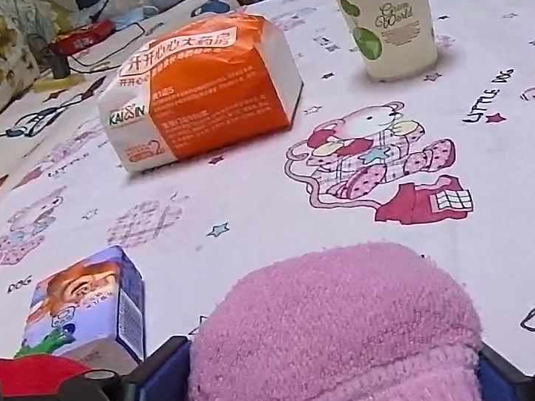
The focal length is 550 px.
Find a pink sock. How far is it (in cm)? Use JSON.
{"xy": [332, 338], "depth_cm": 10.6}
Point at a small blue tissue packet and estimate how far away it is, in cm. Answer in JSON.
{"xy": [88, 302], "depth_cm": 19.8}
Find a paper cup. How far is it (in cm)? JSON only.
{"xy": [388, 16], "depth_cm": 31.8}
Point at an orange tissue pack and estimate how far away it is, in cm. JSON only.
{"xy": [205, 86], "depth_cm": 31.2}
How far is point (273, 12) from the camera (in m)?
0.647
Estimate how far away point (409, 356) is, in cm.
10.5
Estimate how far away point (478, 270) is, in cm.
17.9
